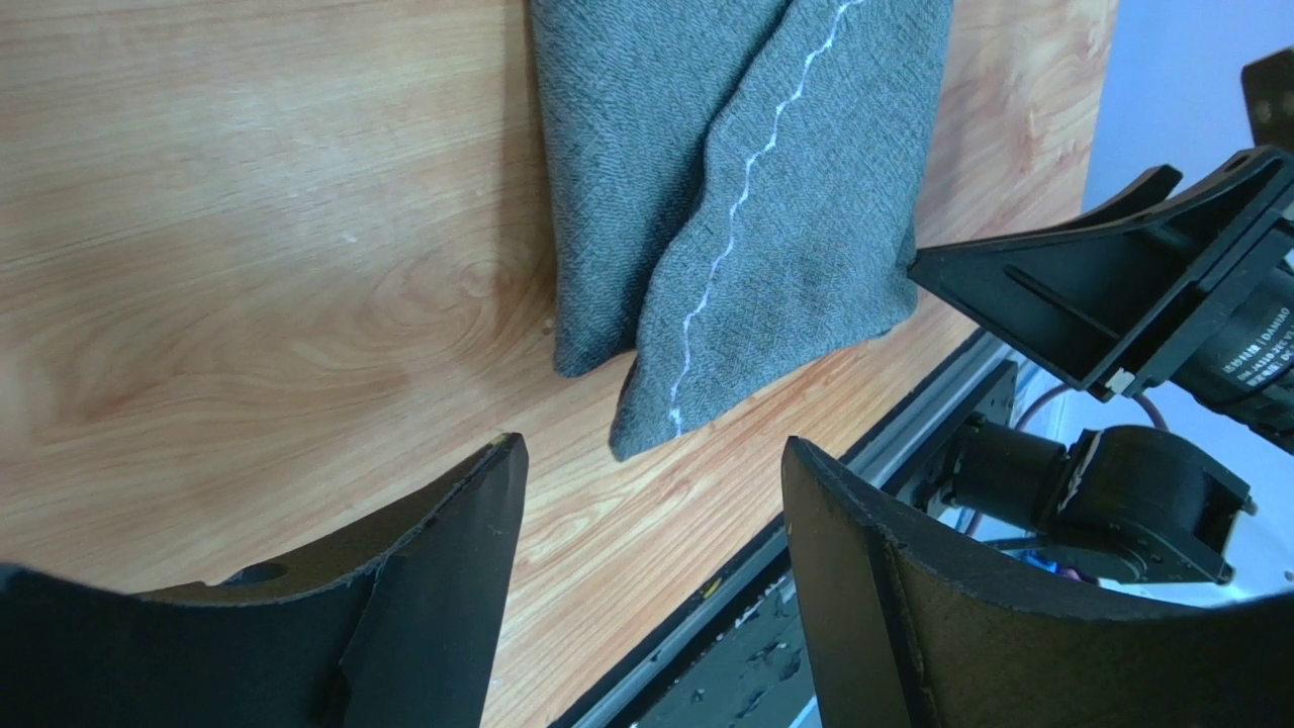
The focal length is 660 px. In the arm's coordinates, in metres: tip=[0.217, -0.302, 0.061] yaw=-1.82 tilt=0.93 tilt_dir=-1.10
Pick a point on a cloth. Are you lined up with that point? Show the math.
Cloth: pixel (774, 284)
Spot straight below the gripper: (514, 392)
Error right in the picture ≈ 0.102 m
Error up in the picture ≈ 0.021 m
Picture right, in the arm's axes = (cos(yaw), sin(yaw)) = (cos(-1.82), sin(-1.82)) = (-0.247, -0.969)
Picture up, in the arm's axes = (-sin(yaw), cos(yaw)) = (0.969, -0.247)
Move = error right × picture right + error up × picture up = 0.102 × (-0.247, -0.969) + 0.021 × (0.969, -0.247) = (-0.005, -0.104) m
Goal = tip + move = (0.217, -0.302) + (-0.005, -0.104) = (0.212, -0.406) m
Length of the move = √((-0.005)² + (-0.104)²) = 0.104 m
Lined up (within 0.02 m)? 0.104 ≥ 0.02, so no
